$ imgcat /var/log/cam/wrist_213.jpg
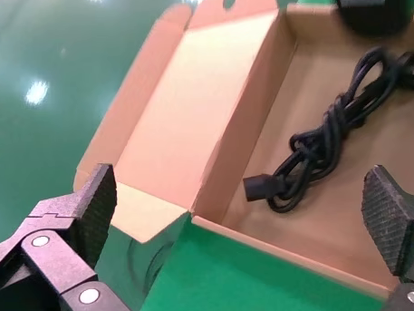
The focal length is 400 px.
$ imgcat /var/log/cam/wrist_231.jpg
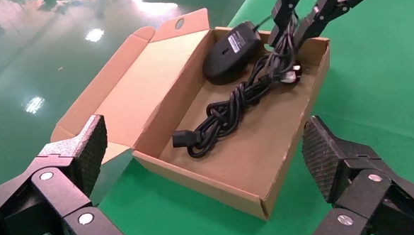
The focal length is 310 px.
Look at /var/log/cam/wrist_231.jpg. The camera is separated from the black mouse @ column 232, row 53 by 439 mm.
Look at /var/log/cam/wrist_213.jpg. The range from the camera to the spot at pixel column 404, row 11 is 278 mm.
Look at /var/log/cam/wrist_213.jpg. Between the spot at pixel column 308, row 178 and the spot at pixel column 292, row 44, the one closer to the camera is the spot at pixel column 308, row 178.
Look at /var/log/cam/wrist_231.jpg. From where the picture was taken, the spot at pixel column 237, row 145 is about 405 mm away.
